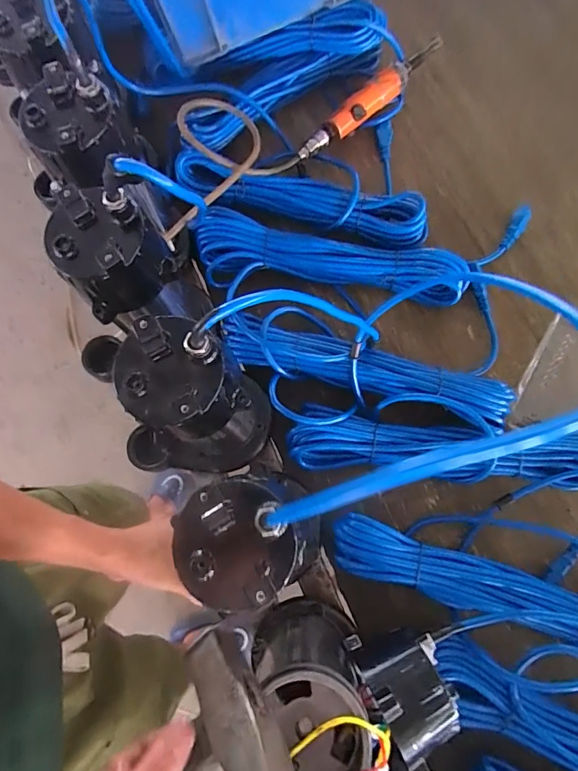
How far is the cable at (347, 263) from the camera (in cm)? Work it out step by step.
Endpoints: (194, 235), (466, 287)
True size: about 34.7 cm
Apparent size = sqrt((466 - 194)^2 + (287 - 235)^2) = 277 px
Focal length: about 450 px
Depth = focal length * true size / apparent size = 450 * 34.7 / 277 = 56.4 cm
